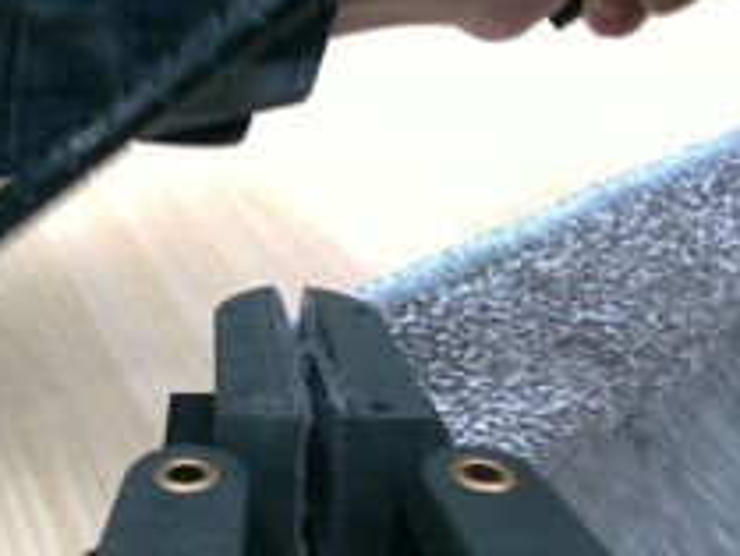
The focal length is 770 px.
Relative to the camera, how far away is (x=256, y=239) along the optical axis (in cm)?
30.7

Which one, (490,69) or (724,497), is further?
(490,69)

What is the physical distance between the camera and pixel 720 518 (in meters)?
0.249

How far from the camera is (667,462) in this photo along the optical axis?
0.259 m

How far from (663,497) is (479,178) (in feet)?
0.525

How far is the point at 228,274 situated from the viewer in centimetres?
29.1

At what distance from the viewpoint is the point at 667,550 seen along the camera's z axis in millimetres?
237

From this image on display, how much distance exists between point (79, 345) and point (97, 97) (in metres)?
0.124

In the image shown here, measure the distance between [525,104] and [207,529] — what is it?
1.230 ft

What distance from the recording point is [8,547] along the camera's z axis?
0.655 ft

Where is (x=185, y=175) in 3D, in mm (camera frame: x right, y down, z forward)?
(-81, -45, 330)

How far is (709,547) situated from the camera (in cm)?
24.1

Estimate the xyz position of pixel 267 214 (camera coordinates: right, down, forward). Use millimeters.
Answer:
(-43, -26, 319)

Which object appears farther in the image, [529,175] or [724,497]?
[529,175]

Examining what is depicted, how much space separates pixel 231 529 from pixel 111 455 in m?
0.182

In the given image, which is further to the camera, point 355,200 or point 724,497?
point 355,200

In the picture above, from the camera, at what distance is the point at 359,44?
0.434 metres
